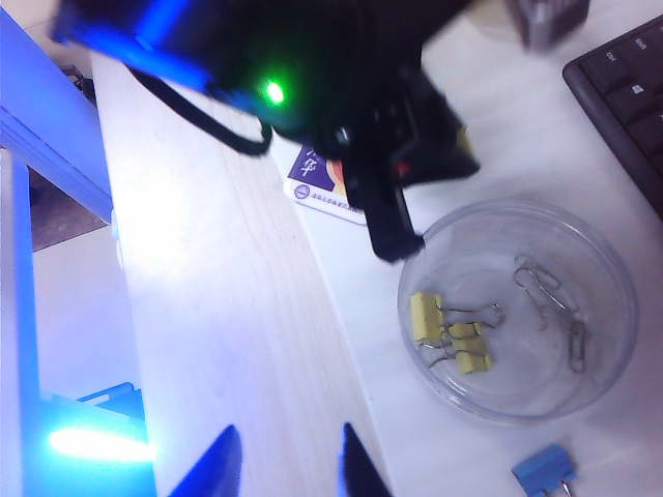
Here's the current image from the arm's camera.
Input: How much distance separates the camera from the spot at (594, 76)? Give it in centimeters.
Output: The camera is 29.1 centimeters from the spot at (594, 76).
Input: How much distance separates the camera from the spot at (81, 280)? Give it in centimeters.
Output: The camera is 118.7 centimeters from the spot at (81, 280).
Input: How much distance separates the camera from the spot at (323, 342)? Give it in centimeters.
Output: The camera is 33.4 centimeters from the spot at (323, 342).
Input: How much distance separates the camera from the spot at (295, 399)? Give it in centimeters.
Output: The camera is 32.3 centimeters from the spot at (295, 399).
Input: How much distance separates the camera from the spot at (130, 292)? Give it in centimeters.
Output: The camera is 37.7 centimeters from the spot at (130, 292).
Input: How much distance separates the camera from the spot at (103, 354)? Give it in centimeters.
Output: The camera is 109.4 centimeters from the spot at (103, 354).
